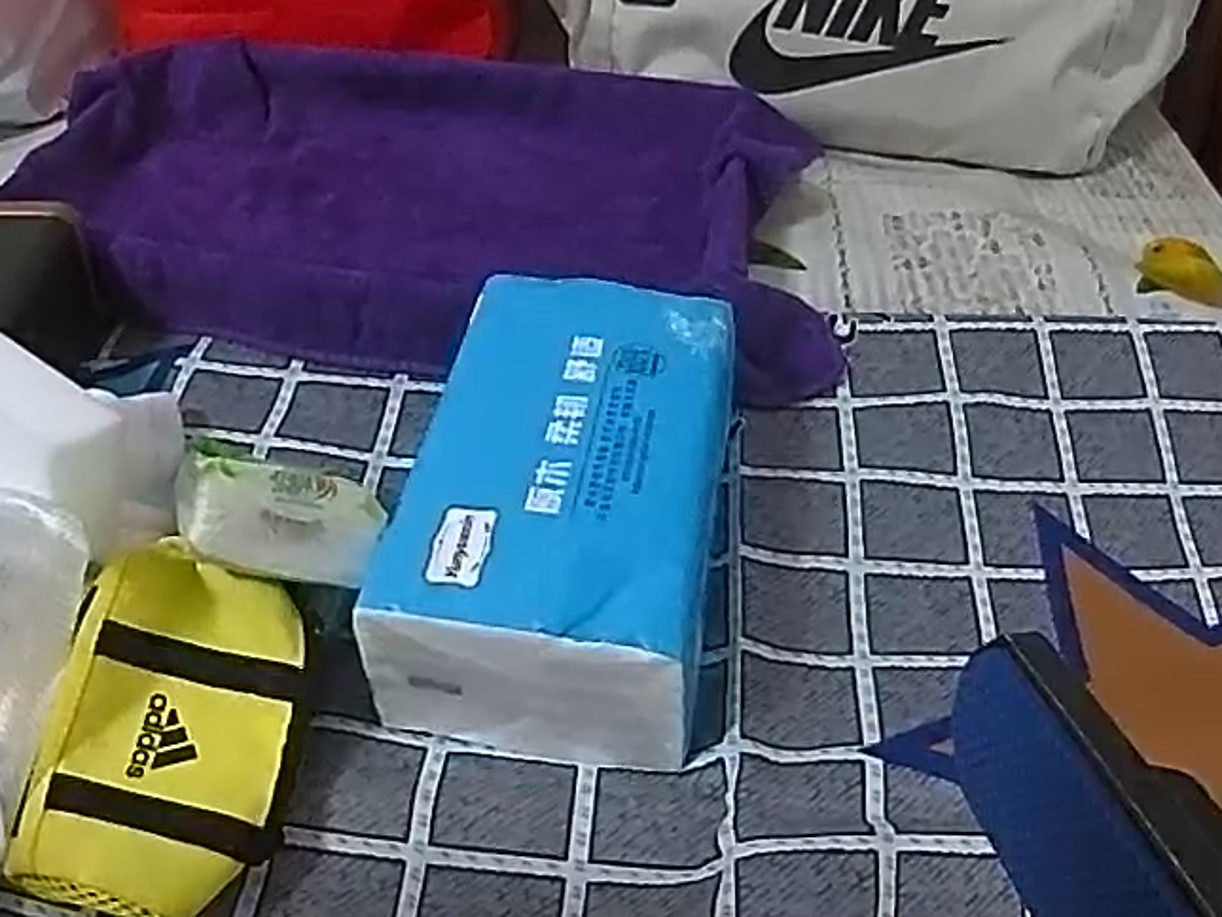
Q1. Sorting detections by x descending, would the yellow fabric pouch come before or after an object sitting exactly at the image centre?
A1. After

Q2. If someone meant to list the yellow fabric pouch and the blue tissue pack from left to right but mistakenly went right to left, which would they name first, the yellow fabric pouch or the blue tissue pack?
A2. The blue tissue pack

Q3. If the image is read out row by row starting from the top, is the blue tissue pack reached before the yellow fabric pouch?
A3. Yes

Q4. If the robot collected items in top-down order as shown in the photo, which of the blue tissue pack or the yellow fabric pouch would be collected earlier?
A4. The blue tissue pack

